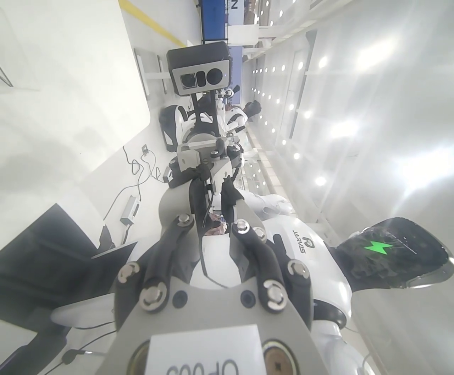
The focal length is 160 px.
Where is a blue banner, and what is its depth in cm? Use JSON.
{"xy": [216, 10], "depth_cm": 466.0}
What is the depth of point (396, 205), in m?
3.200
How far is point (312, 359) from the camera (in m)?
0.046
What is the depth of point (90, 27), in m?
0.391
